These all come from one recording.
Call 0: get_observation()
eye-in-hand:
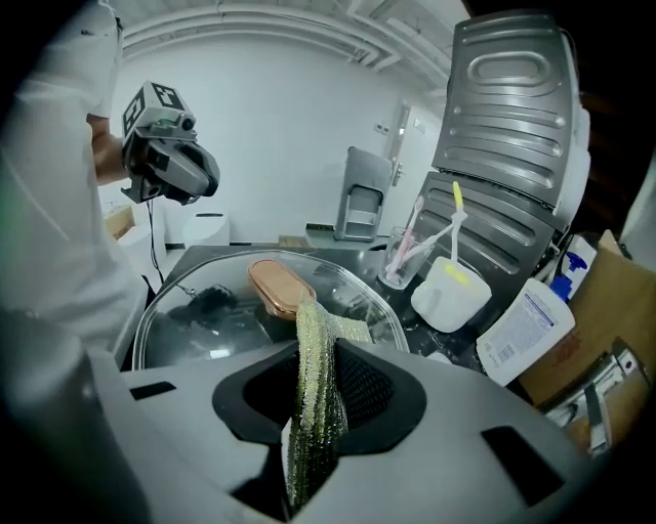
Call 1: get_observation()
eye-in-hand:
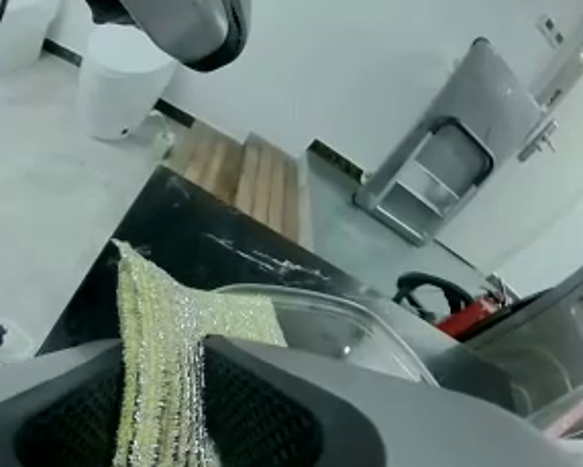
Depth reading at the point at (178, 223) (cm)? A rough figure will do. Roughly 18 centimetres
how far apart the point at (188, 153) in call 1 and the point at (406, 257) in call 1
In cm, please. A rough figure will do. Roughly 142 centimetres
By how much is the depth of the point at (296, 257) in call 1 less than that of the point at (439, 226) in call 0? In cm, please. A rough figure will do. 27 centimetres
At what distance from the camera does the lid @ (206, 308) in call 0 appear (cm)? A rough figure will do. Roughly 15 centimetres
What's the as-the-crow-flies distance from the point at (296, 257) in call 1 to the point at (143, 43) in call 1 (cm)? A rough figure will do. Roughly 152 centimetres
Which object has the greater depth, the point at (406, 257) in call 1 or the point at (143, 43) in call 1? The point at (406, 257) in call 1
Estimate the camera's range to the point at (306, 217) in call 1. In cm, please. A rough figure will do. Roughly 159 centimetres
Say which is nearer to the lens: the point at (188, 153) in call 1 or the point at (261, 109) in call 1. The point at (188, 153) in call 1
